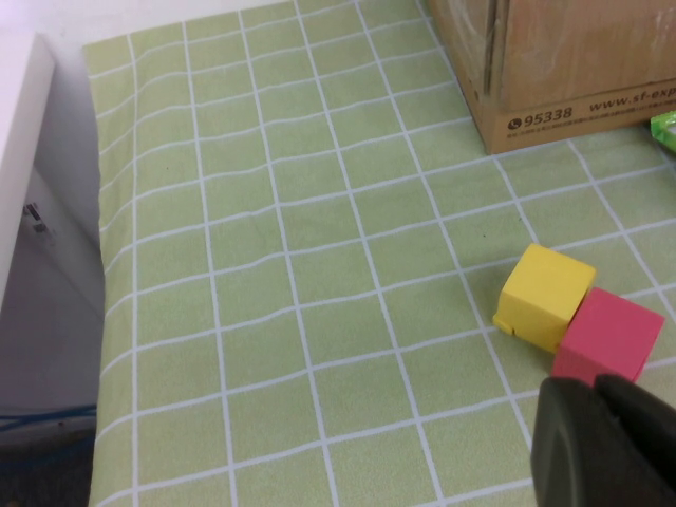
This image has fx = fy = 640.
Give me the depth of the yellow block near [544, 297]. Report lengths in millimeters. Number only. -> 316
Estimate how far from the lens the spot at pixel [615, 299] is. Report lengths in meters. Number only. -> 0.310
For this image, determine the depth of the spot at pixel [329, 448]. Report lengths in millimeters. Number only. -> 321
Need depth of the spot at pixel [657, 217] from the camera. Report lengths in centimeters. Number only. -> 38.0
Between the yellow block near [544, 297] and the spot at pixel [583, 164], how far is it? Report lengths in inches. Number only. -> 5.4
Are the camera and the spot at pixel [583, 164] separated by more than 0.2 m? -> yes
